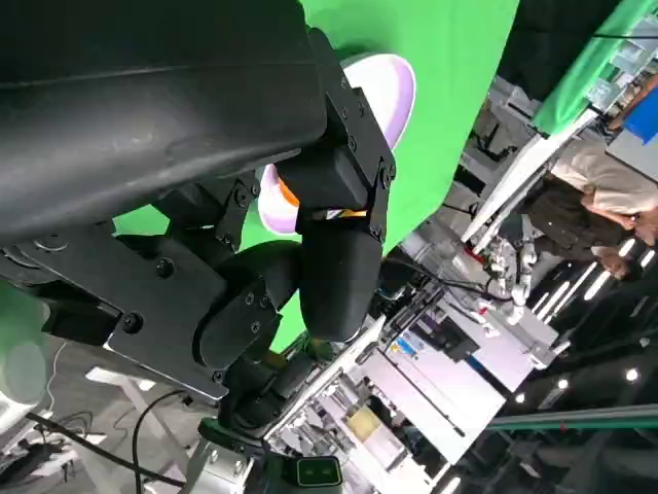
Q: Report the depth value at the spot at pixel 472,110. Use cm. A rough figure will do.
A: 66 centimetres
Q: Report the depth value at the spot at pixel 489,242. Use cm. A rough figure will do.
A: 289 centimetres
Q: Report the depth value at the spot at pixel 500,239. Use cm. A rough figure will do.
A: 281 centimetres
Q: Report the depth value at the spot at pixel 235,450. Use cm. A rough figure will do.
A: 29 centimetres
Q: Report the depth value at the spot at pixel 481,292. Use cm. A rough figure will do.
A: 270 centimetres
